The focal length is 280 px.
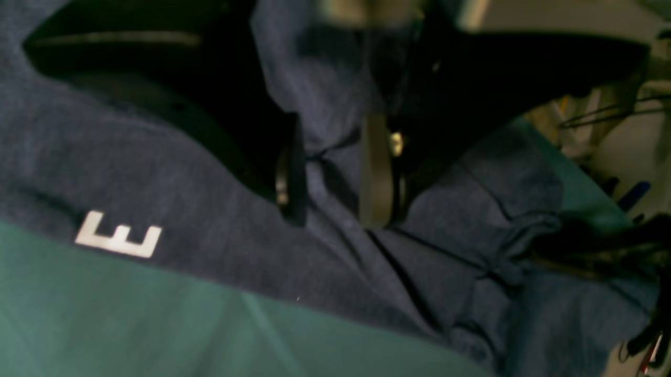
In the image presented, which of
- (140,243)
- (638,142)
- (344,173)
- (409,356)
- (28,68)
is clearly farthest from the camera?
(638,142)

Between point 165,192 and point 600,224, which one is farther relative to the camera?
point 600,224

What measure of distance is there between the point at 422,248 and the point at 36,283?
0.265 meters

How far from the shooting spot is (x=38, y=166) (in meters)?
0.144

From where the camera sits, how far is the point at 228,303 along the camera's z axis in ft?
0.666

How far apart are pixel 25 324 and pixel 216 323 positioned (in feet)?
0.357

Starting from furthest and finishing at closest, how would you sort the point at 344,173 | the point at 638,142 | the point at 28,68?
the point at 638,142 → the point at 344,173 → the point at 28,68

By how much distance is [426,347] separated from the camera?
0.289 meters

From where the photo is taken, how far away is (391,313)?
10.10 inches

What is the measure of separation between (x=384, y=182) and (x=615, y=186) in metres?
0.684

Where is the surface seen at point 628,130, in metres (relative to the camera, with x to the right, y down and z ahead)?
(0.923, -0.183, 0.880)

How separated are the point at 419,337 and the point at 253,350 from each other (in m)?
0.160

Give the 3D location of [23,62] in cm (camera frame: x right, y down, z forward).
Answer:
(-14.6, -5.9, 12.7)

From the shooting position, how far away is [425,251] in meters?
0.254

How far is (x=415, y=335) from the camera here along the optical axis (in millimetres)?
276

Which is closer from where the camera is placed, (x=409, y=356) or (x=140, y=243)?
(x=140, y=243)

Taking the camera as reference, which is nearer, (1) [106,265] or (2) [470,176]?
(1) [106,265]

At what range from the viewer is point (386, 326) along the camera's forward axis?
259mm

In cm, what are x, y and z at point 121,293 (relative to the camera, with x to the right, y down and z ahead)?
(-13.1, 6.5, 17.6)

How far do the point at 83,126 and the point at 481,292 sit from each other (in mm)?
347

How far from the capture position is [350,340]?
0.825 ft

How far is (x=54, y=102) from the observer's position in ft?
0.456

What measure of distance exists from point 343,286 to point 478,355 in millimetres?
206
